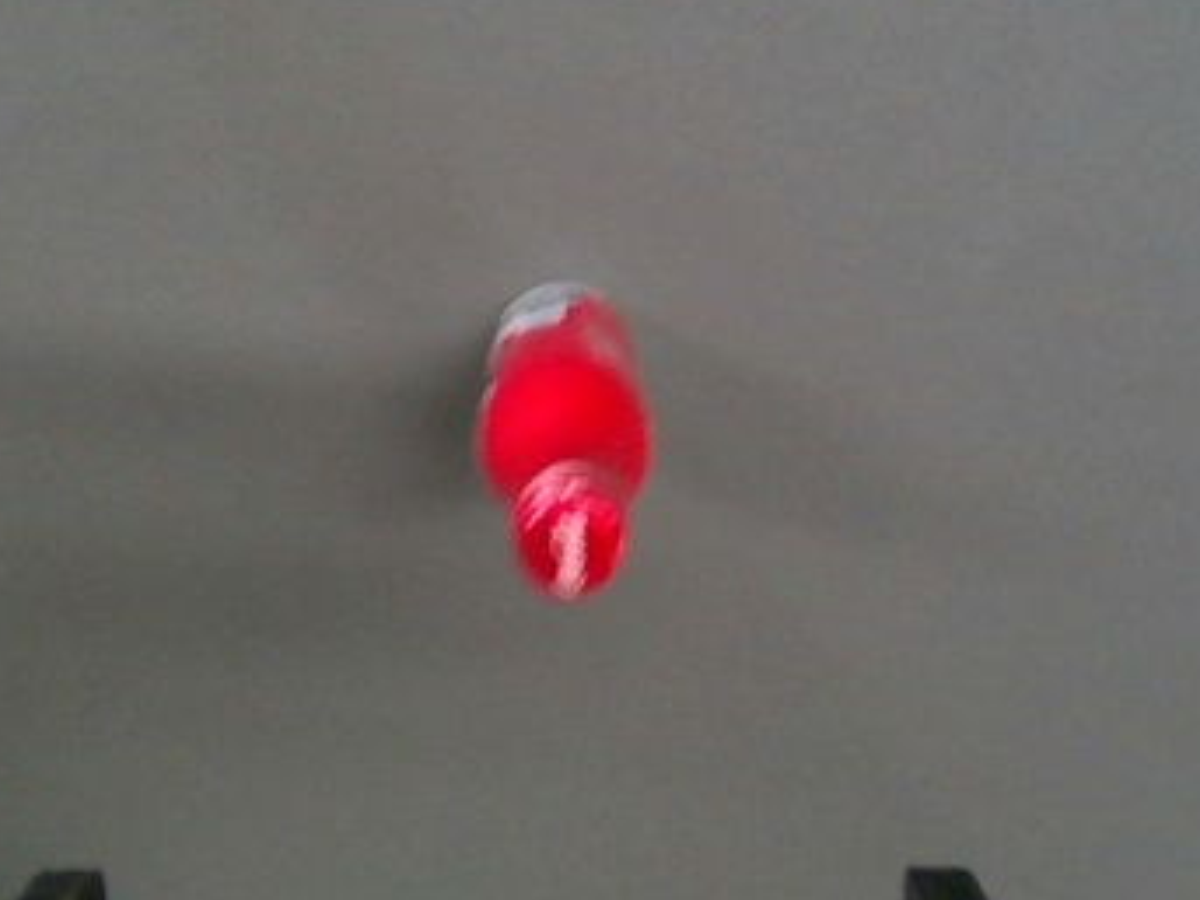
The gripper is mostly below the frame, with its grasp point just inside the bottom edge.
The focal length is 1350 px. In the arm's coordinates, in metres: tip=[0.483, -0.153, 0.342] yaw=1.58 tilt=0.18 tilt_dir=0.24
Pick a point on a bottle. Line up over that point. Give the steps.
Bottle: pixel (565, 428)
Where the gripper would land: (510, 291)
Gap right in the image ≈ 0.015 m
Gap up in the image ≈ -0.010 m
Image right, in the arm's axes = (cos(yaw), sin(yaw)) = (cos(1.58), sin(1.58)) = (-0.009, 1.000)
Image up, in the arm's axes = (-sin(yaw), cos(yaw)) = (-1.000, -0.009)
Move = gap right × image right + gap up × image up = 0.015 × (-0.009, 1.000) + (-0.010) × (-1.000, -0.009) = (0.010, 0.015) m
Goal = tip + move = (0.483, -0.153) + (0.010, 0.015) = (0.493, -0.138) m
Length of the move = √(0.010² + 0.015²) = 0.018 m
Lined up before moving (within 0.02 m)? 0.018 < 0.02, so yes
